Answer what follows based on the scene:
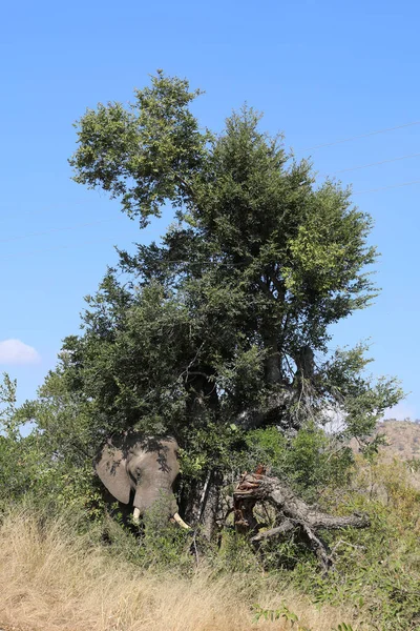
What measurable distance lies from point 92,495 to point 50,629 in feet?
23.8

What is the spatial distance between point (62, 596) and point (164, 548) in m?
3.76

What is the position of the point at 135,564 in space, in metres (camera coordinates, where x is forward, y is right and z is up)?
(12.61, -1.33, -4.47)

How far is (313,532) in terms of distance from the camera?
13109 mm

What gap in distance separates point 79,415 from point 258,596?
6.81 metres

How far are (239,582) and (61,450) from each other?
686 cm

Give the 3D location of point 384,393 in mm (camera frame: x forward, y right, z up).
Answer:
(15688, 3917, -1753)

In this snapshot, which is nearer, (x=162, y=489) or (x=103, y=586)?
(x=103, y=586)

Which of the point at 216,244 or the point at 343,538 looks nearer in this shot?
the point at 343,538

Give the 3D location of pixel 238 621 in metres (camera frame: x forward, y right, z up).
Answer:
(9.41, 0.39, -4.10)

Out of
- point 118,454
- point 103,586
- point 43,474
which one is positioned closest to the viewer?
point 103,586

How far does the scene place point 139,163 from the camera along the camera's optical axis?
15.6 meters

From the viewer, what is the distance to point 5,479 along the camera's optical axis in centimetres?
1223

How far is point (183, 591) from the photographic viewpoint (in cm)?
1016

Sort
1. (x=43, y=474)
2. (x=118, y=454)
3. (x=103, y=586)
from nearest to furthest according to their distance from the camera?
(x=103, y=586), (x=43, y=474), (x=118, y=454)

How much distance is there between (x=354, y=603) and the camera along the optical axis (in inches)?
392

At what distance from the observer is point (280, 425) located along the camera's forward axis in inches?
627

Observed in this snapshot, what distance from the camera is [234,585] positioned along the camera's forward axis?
11398mm

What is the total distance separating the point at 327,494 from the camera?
14.0m

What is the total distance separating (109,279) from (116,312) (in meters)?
0.98

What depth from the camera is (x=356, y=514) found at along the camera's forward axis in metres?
13.2

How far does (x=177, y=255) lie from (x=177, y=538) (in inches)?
254

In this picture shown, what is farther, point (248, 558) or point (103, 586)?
point (248, 558)
